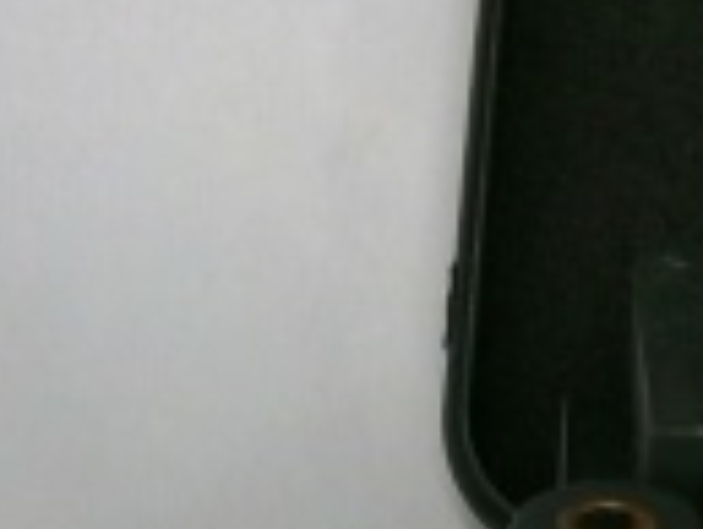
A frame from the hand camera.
Looking through the camera, the spot at column 514, row 111 is about 12.9 centimeters away.
In this photo, of the spot at column 57, row 128 and the spot at column 634, row 209, the more distant one is the spot at column 57, row 128.
Out of the spot at column 253, row 13 and the spot at column 542, row 308, closest to the camera is the spot at column 542, row 308.
The real-world distance between the spot at column 656, row 139 and the spot at column 253, row 13 is approximately 5.0 centimeters.
The distance between the lens and the spot at column 231, row 35 is 14.3 centimeters.
From where the picture was taken, the spot at column 656, row 139 is about 12.5 centimeters away.
Taking depth into account, the spot at column 634, row 209 and the spot at column 231, row 35 are 5.2 centimeters apart.
